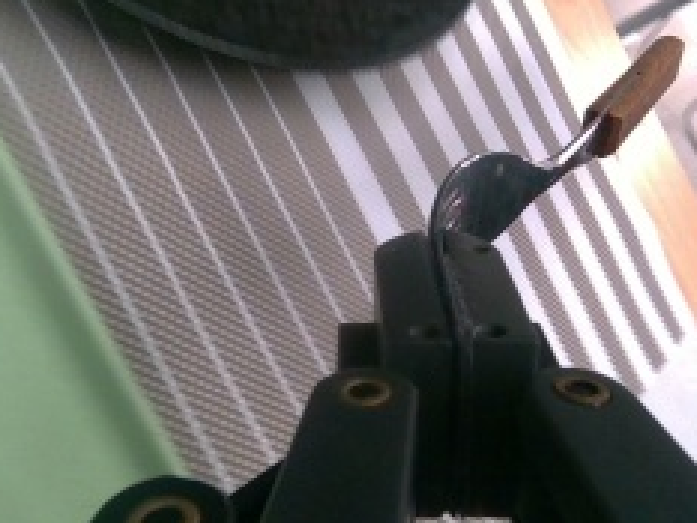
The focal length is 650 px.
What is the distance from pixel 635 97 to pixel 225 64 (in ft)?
0.402

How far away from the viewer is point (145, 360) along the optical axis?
148 mm

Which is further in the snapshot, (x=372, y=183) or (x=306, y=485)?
(x=372, y=183)

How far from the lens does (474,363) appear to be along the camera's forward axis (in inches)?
3.23

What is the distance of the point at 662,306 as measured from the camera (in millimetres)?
279

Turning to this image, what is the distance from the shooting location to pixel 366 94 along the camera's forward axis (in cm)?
20.3

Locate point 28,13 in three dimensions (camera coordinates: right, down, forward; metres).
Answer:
(-0.073, -0.057, 0.149)

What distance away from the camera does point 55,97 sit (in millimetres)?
149

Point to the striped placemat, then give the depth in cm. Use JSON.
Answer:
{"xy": [192, 252], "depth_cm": 16.0}

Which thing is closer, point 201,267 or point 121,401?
point 121,401

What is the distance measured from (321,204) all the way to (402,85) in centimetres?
5.7

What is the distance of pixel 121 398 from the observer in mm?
136

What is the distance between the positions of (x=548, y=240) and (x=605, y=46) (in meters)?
0.129

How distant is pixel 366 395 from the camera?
77mm

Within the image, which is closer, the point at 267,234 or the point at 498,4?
the point at 267,234

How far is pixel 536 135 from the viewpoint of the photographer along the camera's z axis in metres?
0.253

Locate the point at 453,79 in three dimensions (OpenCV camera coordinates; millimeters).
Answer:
(38, -65, 230)

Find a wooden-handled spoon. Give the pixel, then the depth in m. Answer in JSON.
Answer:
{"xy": [638, 94], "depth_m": 0.196}

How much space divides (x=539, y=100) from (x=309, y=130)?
0.383 ft
